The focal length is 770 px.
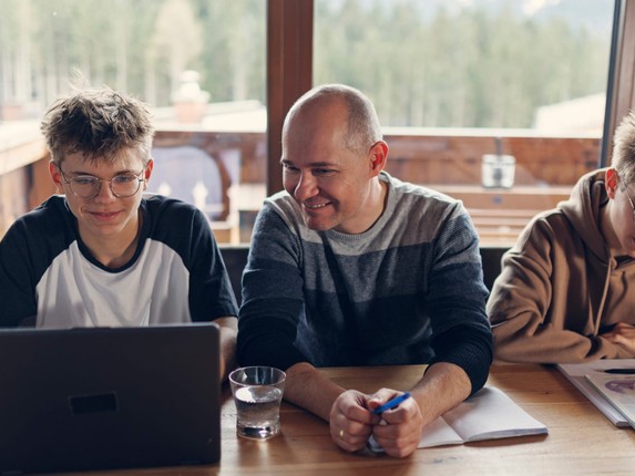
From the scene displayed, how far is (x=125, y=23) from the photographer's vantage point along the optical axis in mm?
2313

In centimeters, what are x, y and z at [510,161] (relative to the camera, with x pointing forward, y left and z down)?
(262, -67, -27)

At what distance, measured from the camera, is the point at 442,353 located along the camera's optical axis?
1.54m

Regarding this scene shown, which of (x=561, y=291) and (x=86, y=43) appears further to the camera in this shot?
(x=86, y=43)

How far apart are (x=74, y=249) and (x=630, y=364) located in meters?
1.24

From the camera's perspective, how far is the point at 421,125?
99.8 inches

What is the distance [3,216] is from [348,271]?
1.27m

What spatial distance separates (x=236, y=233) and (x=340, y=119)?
102cm

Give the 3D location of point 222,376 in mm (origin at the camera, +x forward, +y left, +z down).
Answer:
(1492, 184, 269)

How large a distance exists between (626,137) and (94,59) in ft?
5.06

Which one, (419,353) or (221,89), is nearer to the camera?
(419,353)

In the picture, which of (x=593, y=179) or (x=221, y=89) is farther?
(x=221, y=89)

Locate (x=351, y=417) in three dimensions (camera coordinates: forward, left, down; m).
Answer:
(1.26, -0.06, 0.30)

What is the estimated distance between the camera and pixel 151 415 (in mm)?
1136

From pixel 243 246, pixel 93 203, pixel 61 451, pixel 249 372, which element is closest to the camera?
pixel 61 451

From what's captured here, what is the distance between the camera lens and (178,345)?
3.60 ft

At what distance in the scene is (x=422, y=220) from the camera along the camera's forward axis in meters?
1.76

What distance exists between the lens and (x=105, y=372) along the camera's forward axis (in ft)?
3.57

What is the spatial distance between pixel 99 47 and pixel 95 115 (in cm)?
79

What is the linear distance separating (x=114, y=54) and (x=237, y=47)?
1.22ft

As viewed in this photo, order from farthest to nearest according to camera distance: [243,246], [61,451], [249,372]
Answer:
1. [243,246]
2. [249,372]
3. [61,451]

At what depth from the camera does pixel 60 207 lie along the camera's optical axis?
5.77 feet

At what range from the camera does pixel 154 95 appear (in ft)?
7.89
